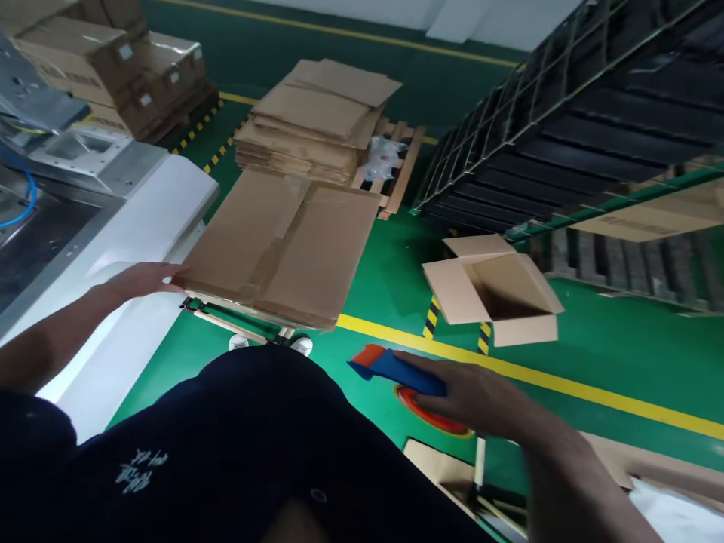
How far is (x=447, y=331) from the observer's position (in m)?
1.92

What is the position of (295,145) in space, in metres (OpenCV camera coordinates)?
(-0.375, -1.008, 1.384)

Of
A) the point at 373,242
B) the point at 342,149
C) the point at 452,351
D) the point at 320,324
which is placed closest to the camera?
the point at 320,324

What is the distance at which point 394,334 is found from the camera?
172.1cm

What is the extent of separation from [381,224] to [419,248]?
362mm

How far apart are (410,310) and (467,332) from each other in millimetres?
455

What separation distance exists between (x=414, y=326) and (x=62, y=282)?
1813mm

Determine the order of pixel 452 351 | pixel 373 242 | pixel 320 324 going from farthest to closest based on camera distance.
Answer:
pixel 373 242 > pixel 452 351 > pixel 320 324

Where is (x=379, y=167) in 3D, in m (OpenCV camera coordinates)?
(0.099, -0.930, 1.778)

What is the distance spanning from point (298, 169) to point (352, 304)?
120.7cm

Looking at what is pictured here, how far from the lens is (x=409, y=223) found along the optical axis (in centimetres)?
204.3

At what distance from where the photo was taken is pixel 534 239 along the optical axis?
2.44m

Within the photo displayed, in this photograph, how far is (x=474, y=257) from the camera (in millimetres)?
1700

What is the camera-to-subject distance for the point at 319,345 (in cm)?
143.5

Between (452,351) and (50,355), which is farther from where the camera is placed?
(452,351)

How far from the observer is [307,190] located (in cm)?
57.4

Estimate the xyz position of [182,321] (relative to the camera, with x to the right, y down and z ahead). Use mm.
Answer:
(-945, 376, 1058)

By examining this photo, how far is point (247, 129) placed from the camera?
1.34 metres

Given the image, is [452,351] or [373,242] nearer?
[452,351]

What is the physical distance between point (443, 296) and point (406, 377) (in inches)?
51.91

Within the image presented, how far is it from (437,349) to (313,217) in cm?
142.3

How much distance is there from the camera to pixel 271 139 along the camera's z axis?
134.7cm
